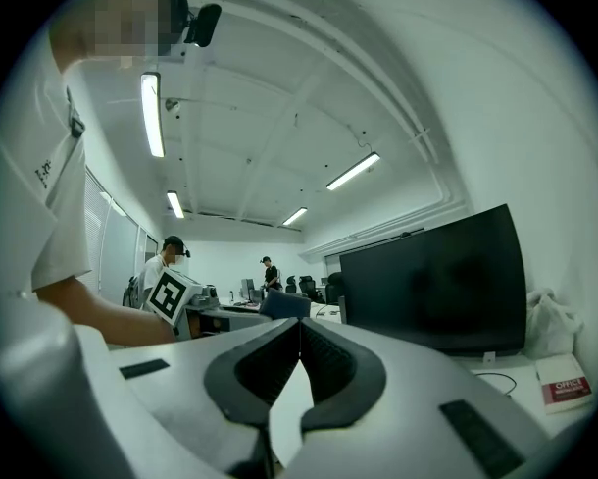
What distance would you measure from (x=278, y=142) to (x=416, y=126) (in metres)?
2.21

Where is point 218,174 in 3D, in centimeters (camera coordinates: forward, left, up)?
(304.9, 187.2, 151.7)

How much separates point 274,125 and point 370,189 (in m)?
2.79

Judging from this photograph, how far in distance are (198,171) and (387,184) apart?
4442 millimetres

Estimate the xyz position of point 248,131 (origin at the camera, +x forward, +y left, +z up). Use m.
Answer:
(2.148, 0.864, 1.851)

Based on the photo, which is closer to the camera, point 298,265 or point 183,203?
point 183,203

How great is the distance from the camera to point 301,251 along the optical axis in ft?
19.57

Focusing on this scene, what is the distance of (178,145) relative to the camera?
7.128 feet

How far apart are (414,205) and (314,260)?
155.72 inches

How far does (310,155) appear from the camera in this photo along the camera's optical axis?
2.79 meters

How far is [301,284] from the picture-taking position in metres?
4.44

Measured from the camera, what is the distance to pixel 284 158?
9.270ft

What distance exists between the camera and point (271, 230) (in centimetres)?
572.2

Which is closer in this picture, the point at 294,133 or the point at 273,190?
the point at 294,133

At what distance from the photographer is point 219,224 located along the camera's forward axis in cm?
478.6

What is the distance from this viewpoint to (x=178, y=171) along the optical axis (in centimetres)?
279.8

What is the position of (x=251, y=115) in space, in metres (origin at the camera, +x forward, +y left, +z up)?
(1.876, 0.746, 1.936)

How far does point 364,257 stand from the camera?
1.761 feet

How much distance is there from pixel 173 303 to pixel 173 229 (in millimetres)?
5450

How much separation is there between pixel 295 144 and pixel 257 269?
396.5cm

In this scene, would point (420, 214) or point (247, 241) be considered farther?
point (247, 241)

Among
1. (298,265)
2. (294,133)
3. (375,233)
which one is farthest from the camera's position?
(298,265)

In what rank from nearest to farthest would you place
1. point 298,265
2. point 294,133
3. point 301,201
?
1. point 294,133
2. point 301,201
3. point 298,265
